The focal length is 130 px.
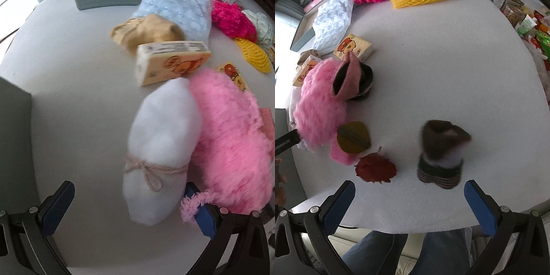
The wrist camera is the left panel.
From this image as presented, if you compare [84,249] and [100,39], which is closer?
[84,249]

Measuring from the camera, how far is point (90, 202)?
11.7 centimetres

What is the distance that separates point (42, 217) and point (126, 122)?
0.352 ft

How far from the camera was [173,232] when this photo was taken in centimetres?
12.3

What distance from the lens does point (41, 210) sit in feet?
0.180

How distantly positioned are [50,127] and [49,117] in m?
0.012

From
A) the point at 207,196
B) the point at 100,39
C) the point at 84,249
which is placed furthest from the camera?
the point at 100,39

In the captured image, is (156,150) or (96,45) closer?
(156,150)

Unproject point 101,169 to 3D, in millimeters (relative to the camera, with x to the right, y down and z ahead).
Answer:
(-35, 32, 121)

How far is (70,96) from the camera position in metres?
0.124

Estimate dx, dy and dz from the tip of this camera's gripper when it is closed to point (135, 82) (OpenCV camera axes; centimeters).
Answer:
(0.9, -10.0, 0.3)

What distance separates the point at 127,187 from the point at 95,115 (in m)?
0.076

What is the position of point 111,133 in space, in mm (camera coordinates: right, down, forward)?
(-25, -4, 125)

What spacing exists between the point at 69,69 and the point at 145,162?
0.448 ft

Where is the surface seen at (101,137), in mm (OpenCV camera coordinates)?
(-35, 0, 123)

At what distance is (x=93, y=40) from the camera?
0.132 m

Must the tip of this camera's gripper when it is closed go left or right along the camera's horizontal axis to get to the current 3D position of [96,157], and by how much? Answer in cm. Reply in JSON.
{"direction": "left", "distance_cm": 3.0}

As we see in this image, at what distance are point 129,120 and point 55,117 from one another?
0.265 feet

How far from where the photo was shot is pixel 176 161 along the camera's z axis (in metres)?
0.083

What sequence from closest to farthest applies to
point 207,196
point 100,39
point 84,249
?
point 207,196 → point 84,249 → point 100,39

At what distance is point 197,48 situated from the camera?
3.51 inches

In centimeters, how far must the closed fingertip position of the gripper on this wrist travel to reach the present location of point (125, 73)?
11.1

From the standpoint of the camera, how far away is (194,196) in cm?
8.5

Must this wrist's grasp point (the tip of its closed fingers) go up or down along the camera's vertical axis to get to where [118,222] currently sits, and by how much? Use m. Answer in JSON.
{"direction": "down", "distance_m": 0.050}

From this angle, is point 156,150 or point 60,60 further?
point 60,60

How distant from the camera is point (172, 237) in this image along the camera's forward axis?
0.123 metres

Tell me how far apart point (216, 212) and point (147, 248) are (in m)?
0.111
